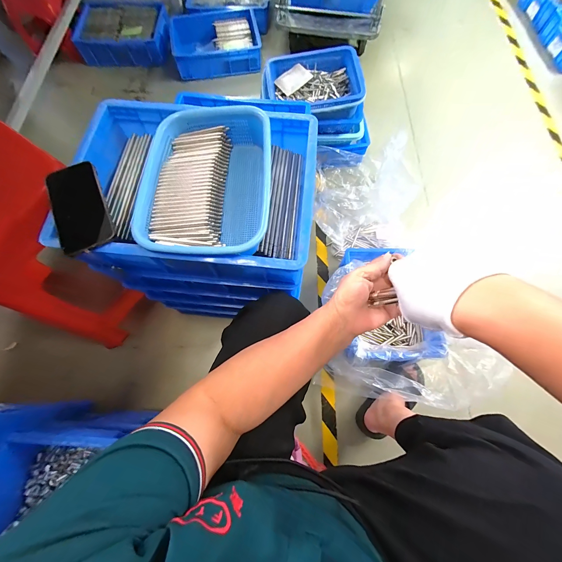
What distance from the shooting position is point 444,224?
1.442 meters

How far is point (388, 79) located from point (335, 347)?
1.530 meters

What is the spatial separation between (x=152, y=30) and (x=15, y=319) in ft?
4.708

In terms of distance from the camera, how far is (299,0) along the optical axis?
1.103 m

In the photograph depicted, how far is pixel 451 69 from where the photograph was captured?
129.9 centimetres

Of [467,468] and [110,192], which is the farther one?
[110,192]

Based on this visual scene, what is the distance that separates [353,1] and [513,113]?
87.9 cm

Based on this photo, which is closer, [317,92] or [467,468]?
[467,468]

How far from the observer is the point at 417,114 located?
4.416 feet

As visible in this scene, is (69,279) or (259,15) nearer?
(69,279)

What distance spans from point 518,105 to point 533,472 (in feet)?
5.116

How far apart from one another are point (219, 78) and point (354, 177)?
0.884m

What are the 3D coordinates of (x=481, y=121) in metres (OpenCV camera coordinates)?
(0.974, -0.774, 1.231)

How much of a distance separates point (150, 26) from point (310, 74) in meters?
0.984

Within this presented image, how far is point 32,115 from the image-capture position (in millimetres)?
1045

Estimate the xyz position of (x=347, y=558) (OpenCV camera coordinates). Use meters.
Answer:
(0.053, 0.223, 0.204)

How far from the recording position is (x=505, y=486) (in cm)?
34.6

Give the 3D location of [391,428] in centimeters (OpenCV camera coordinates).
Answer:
(26.1, 34.8, 60.0)

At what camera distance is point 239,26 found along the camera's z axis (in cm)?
126.3

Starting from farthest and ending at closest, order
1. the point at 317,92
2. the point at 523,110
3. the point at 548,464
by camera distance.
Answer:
the point at 523,110 → the point at 317,92 → the point at 548,464

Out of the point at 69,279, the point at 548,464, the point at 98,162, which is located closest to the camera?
the point at 548,464

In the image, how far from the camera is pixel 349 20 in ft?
3.659

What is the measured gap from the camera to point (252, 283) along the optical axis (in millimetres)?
468
